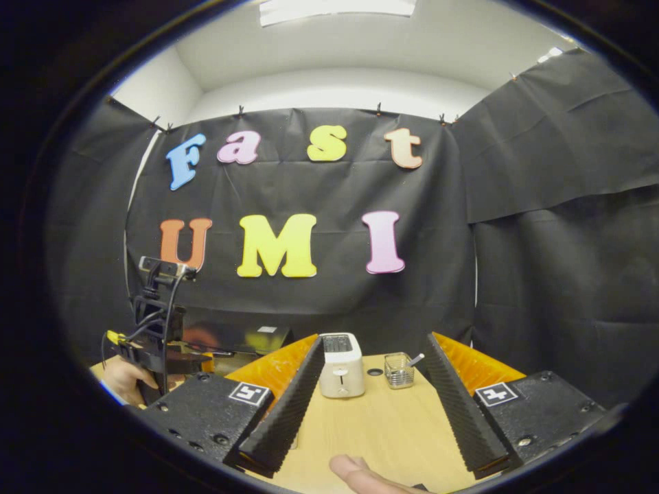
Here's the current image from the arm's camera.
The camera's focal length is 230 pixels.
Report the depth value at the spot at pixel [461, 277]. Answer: It's about 89.0 centimeters away.
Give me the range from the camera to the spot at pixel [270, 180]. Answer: The depth is 97.9 centimeters.
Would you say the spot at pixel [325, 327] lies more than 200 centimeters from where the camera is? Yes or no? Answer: No.
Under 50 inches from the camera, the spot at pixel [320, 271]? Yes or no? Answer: Yes.
